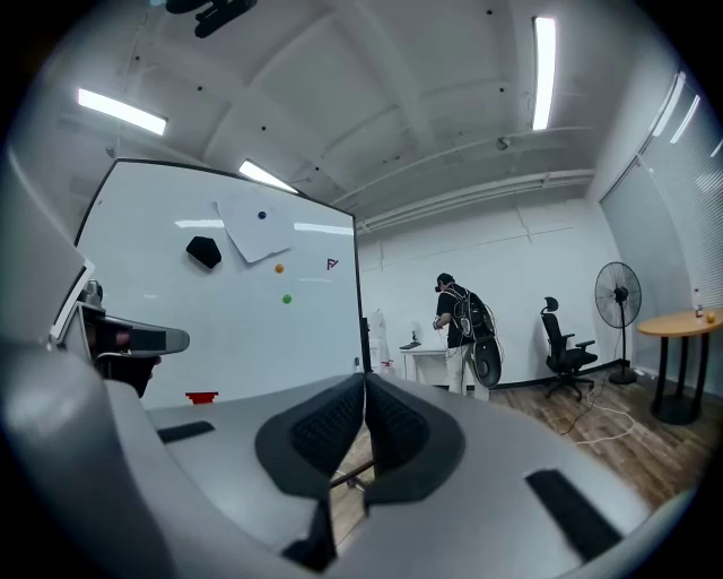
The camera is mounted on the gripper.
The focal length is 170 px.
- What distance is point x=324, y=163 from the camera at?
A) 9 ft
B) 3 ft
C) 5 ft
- A
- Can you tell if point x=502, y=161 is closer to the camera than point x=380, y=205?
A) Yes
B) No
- A
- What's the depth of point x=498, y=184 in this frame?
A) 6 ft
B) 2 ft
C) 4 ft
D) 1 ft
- A
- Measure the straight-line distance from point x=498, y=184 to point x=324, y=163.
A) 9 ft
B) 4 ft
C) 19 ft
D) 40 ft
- A
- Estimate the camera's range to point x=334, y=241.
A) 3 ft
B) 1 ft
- A
